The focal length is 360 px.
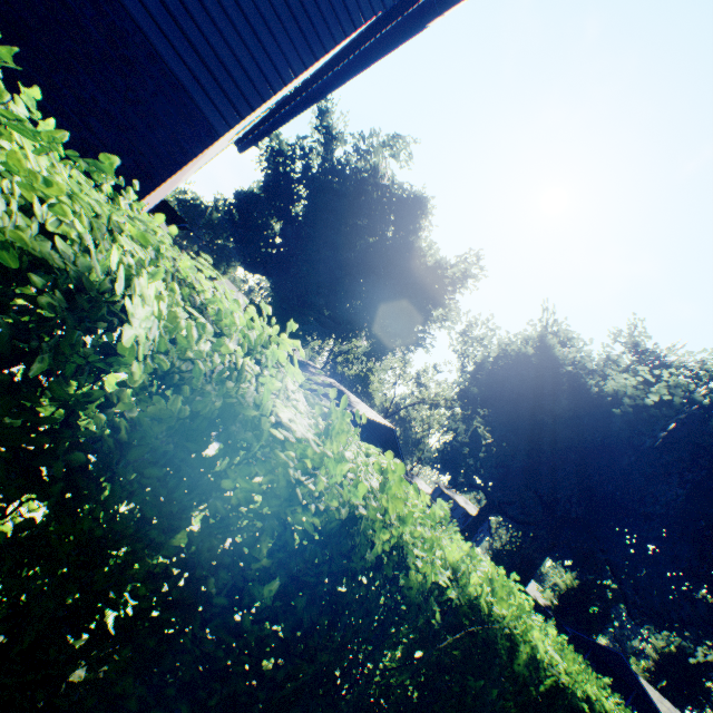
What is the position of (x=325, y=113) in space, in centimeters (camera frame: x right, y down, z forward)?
(-313, -2490, 3647)

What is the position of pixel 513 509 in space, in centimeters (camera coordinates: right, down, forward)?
(2725, 2667, 6206)

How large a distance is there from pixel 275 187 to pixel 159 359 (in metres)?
42.2

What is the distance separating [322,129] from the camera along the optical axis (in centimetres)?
3809

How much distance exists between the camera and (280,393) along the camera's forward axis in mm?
1574

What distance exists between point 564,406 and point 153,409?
25660mm

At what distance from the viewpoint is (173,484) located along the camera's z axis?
59.7 inches

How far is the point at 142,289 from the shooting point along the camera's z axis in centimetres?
105

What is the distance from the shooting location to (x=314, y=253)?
40.5 metres

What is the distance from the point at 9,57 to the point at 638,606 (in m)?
37.4

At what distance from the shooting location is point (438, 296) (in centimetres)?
3412

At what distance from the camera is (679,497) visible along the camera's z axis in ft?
64.8

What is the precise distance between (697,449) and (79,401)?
88.8 ft

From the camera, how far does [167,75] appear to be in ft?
11.7

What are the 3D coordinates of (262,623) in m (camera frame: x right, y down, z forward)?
(-0.83, 2.35, 3.15)

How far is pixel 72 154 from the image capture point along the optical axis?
99 cm

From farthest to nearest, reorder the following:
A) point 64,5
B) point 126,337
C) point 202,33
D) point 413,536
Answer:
point 202,33 → point 64,5 → point 413,536 → point 126,337

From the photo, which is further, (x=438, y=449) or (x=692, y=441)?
(x=438, y=449)

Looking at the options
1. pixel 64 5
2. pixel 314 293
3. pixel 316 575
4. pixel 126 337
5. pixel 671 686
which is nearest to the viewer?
pixel 126 337

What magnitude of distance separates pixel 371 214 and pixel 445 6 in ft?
115

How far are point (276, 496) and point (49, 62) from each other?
425cm

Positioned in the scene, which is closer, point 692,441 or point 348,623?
point 348,623
